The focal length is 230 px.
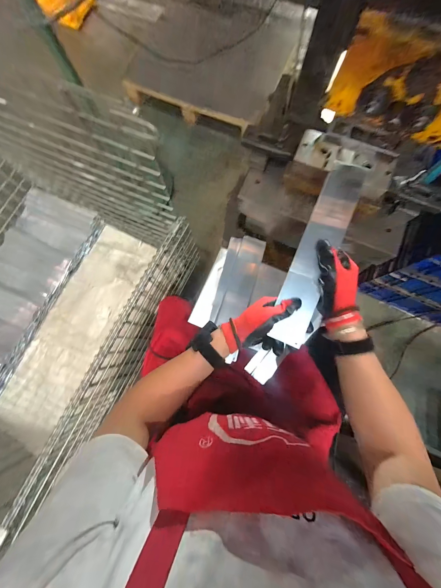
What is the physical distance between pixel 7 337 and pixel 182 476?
137.6cm

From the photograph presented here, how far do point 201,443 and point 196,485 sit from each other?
44mm

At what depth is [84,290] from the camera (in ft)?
3.402

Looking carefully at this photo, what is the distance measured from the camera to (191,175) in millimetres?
1256

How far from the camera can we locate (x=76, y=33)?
135.7 centimetres

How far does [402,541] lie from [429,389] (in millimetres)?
1226

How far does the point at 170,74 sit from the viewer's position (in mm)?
1184

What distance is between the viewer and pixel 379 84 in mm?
267

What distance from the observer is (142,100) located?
1.245 metres

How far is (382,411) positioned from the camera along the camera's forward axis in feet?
1.053

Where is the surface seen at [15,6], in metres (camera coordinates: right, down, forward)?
(-0.443, -0.624, 0.503)

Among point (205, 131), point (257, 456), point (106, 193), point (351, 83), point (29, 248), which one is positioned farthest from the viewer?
point (205, 131)

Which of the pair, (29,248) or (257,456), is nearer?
(257,456)

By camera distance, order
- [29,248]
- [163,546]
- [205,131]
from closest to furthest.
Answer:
[163,546] < [29,248] < [205,131]

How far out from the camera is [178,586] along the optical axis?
0.492 feet

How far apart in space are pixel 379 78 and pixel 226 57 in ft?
4.213

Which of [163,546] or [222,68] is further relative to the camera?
[222,68]

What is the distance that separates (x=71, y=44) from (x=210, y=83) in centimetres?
92.6

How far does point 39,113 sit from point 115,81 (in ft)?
4.742

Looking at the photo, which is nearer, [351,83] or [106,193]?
[351,83]

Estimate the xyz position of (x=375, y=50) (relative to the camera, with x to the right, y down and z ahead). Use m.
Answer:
(0.164, -0.258, 0.245)

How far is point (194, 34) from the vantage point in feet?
4.304

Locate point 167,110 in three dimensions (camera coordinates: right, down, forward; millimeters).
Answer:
(-290, -1000, 1261)
